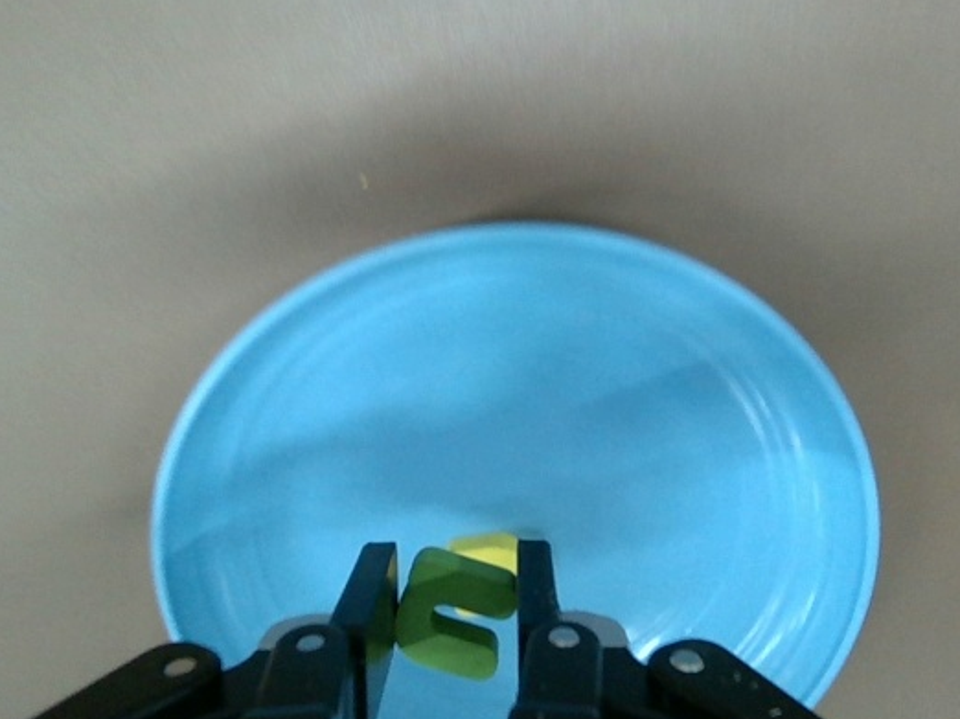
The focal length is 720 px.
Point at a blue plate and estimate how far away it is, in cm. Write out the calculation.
Position in the image: (572, 387)
Edges: (175, 428), (873, 477)
Apparent size = sqrt((873 - 175)^2 + (477 - 428)^2) = 700 px
True size: about 18.1 cm
Distance = focal length * true size / apparent size = 720 * 18.1 / 700 = 18.6 cm
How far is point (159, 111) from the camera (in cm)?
18.0
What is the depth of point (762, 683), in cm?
10.4
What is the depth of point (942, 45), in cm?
17.7
